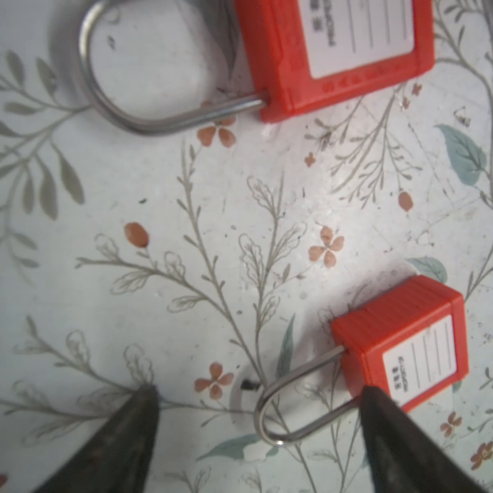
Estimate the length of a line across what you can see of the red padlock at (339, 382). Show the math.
Physical span ≈ 8.9 cm
Edge pixels: (256, 429), (465, 313)
Apparent span = √((465 − 256)² + (429 − 313)²) = 239 px
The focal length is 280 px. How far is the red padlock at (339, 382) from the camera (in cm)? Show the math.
Distance = focal length × physical span / apparent span = 280 × 8.9 / 239 = 10.4 cm
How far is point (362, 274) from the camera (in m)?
0.11
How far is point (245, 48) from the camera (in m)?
0.08
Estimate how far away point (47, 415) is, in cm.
8.9
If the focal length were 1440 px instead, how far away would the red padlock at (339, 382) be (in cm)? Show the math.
Distance = focal length × physical span / apparent span = 1440 × 8.9 / 239 = 53.6 cm
